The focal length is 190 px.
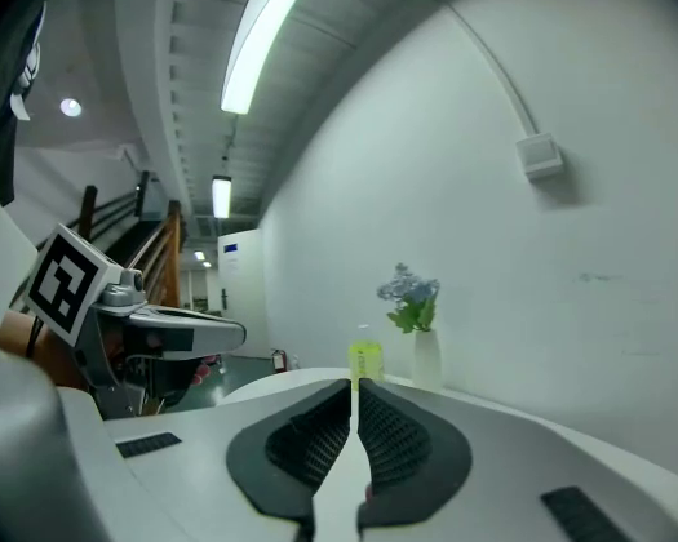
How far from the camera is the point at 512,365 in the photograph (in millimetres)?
335

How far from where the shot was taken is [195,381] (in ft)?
0.535

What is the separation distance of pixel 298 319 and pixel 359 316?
842 millimetres

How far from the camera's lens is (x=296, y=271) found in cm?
157.6

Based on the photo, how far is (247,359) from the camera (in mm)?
2800

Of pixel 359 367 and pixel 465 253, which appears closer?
pixel 465 253

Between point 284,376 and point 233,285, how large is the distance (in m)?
2.749

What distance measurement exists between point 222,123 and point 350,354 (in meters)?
2.097

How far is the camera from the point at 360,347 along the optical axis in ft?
1.803

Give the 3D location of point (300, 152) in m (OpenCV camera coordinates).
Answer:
(-0.334, -0.985, 1.506)

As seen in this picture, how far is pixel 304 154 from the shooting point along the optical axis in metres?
1.428

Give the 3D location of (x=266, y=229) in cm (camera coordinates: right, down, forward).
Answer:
(-98.0, -57.0, 257.6)

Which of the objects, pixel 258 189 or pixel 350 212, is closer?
pixel 350 212

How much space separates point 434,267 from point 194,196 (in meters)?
3.394

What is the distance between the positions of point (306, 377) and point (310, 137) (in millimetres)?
1567

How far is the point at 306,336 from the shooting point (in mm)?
1433

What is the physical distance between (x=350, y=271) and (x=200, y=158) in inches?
87.29

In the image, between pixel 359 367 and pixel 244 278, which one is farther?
pixel 244 278

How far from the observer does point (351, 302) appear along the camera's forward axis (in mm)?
918

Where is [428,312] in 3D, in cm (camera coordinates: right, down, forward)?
(19.7, 9.2, 39.9)

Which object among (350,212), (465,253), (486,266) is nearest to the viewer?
(486,266)

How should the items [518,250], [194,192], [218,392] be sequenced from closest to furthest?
[518,250] → [218,392] → [194,192]

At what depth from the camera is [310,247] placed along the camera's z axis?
1.316 metres
